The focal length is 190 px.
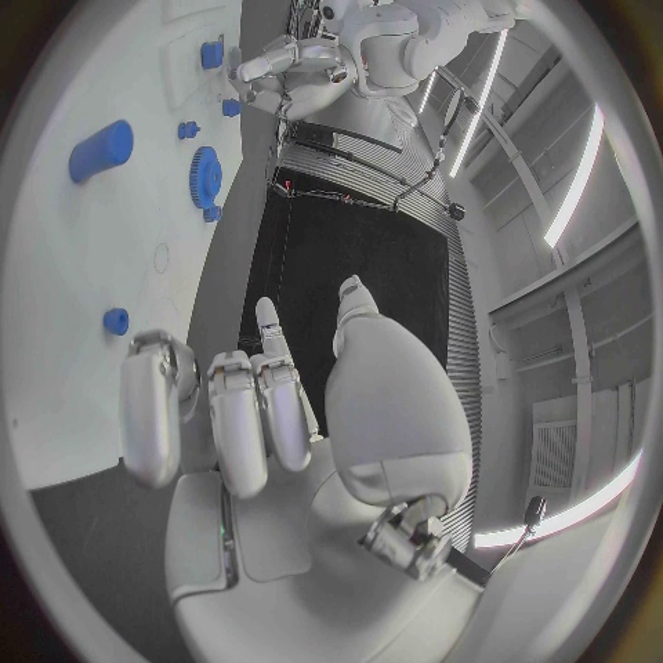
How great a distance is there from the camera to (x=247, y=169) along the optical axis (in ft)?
1.103

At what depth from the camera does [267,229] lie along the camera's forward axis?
2.933 feet

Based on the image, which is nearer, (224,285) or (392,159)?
(224,285)

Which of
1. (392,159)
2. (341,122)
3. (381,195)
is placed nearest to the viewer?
(341,122)

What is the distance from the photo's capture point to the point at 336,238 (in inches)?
39.69

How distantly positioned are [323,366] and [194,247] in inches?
30.39

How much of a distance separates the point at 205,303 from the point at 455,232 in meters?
2.164

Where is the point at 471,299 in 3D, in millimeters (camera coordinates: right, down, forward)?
(1417, -251, 1469)

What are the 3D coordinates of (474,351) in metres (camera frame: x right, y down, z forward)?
(1.357, 0.148, 1.374)

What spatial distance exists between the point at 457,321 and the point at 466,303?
239mm

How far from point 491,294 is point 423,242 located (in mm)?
1233

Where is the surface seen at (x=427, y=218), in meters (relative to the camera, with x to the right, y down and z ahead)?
(0.920, -0.814, 1.419)

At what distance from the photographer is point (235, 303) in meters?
0.444

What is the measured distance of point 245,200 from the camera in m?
0.376

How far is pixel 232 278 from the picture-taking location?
389 millimetres

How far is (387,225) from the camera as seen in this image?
44.46 inches

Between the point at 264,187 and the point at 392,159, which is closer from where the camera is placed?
the point at 264,187

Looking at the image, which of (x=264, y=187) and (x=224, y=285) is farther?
(x=264, y=187)

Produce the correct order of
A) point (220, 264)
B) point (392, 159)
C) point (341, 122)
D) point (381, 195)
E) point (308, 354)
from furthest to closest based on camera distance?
point (392, 159) → point (381, 195) → point (308, 354) → point (341, 122) → point (220, 264)

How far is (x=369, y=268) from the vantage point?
3.450ft

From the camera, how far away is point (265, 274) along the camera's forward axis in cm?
87.3

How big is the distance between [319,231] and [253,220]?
0.551 m

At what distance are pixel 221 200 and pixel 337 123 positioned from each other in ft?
1.735
